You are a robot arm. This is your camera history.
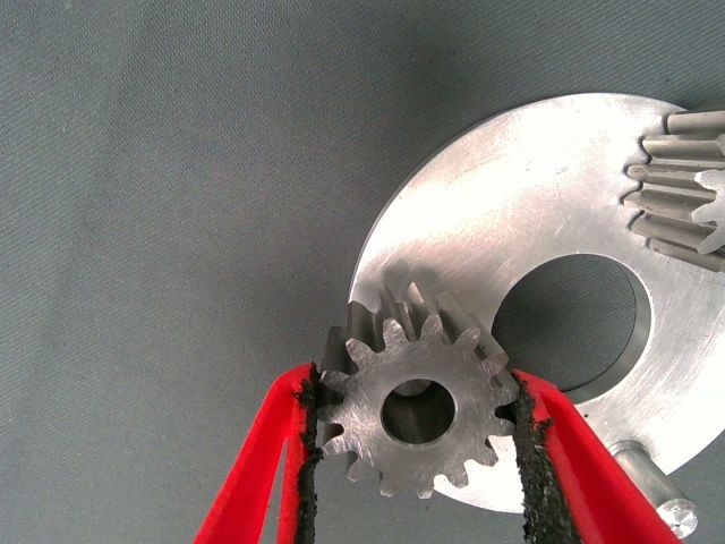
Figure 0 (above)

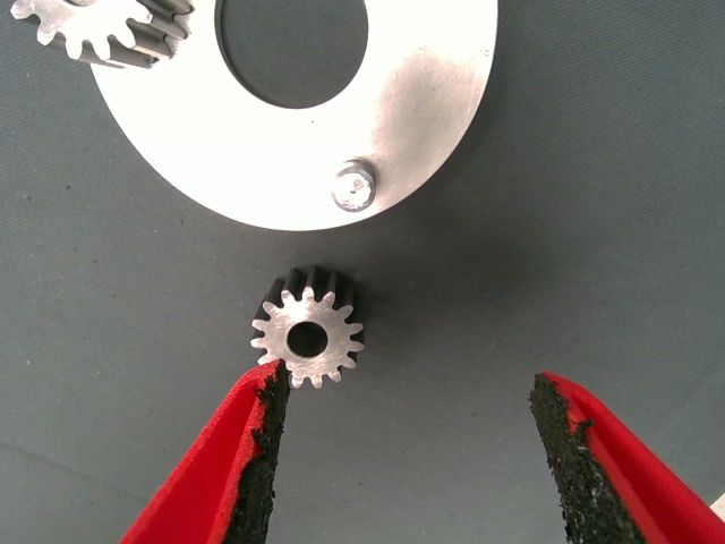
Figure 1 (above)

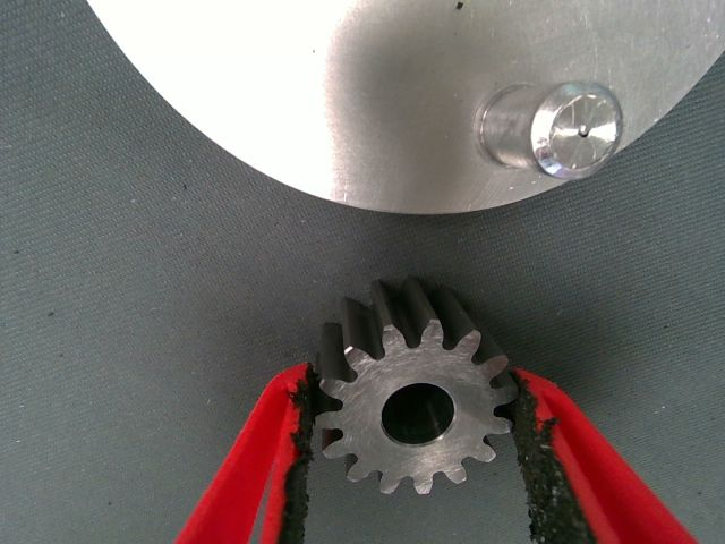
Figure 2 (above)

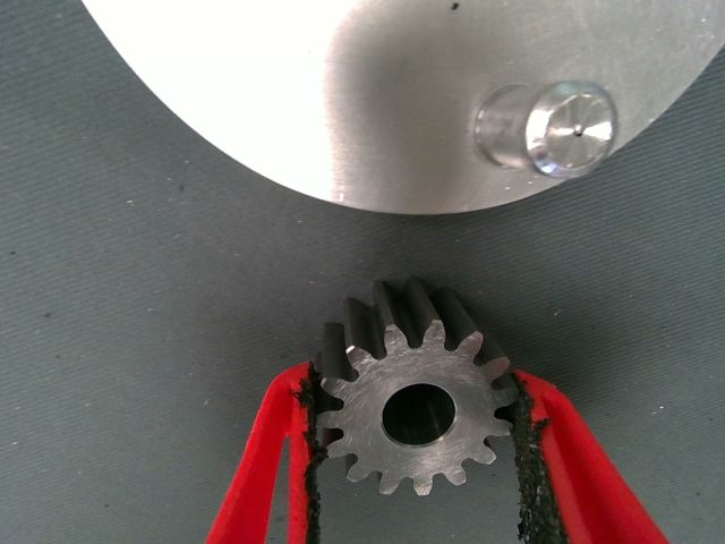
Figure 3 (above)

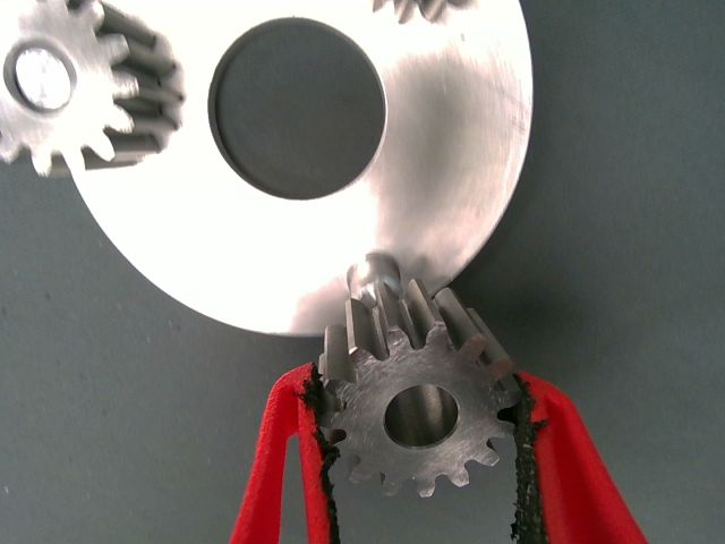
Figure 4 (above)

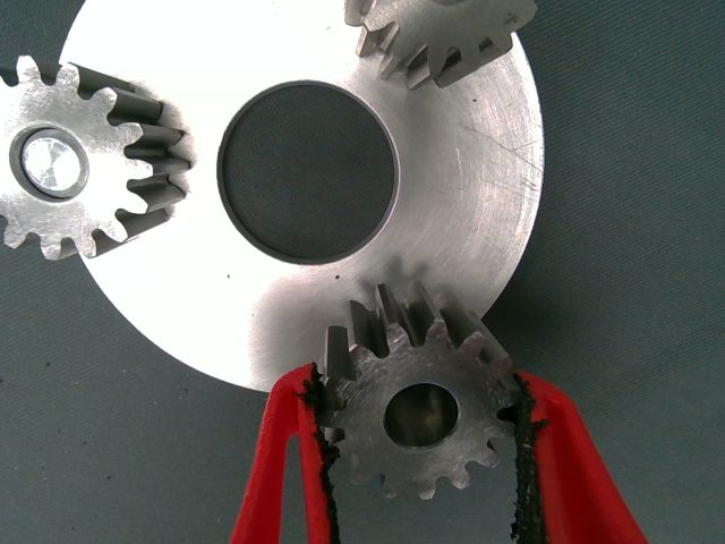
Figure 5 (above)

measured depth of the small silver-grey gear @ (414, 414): 9 cm
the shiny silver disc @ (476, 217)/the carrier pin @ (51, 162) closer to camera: the carrier pin
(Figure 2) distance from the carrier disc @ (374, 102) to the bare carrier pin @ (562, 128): 4 cm
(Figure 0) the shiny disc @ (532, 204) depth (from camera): 12 cm
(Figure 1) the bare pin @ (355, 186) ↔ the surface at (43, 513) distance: 23 cm
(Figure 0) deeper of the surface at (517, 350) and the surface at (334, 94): the surface at (517, 350)
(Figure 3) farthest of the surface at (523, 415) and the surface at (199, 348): the surface at (199, 348)
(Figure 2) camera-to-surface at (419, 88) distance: 9 cm
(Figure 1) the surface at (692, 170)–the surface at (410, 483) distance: 18 cm
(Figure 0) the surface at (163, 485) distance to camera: 15 cm
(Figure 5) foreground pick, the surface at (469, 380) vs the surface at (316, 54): the surface at (469, 380)
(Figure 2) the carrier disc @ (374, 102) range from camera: 9 cm
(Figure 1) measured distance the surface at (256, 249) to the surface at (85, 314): 8 cm
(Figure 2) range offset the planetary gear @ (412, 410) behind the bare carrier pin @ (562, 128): 3 cm
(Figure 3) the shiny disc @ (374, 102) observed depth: 9 cm
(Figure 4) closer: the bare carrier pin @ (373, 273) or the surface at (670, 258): the bare carrier pin @ (373, 273)
